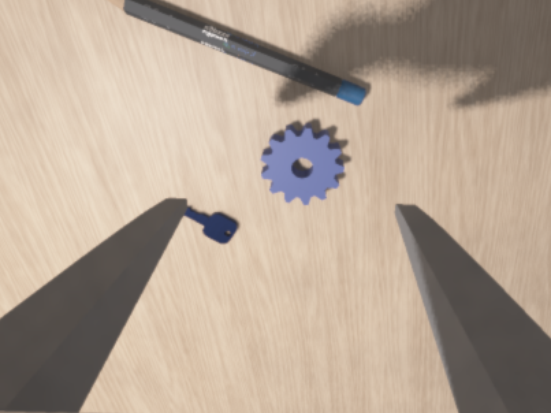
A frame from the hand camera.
**Question:** pointing line of jaws within 26 mm of the pencil at (234, 45)
**Answer:** nope

**Question:** The key at (215, 224), left or right of the fingertips, and how much? Use millimetres. Number only. Count right as positive.
**Answer:** -52

**Question:** How far are the tips of the gripper jaws from the gear at (296, 177)? Use millimetres. Number only.
**Answer:** 73

